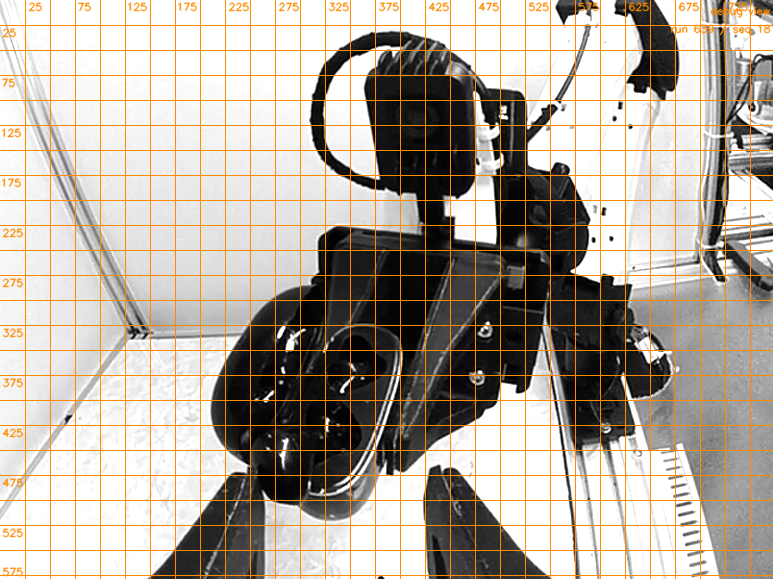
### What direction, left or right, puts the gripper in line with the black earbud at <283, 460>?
left

